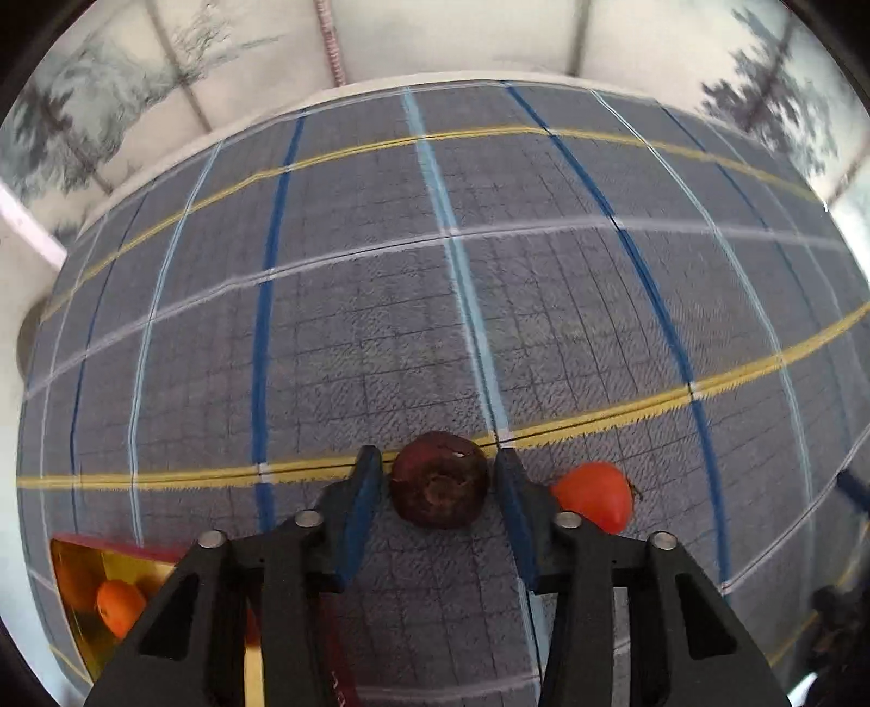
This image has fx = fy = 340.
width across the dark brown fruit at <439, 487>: 3.3cm
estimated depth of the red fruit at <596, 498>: 9.2cm
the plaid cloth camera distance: 14.8cm
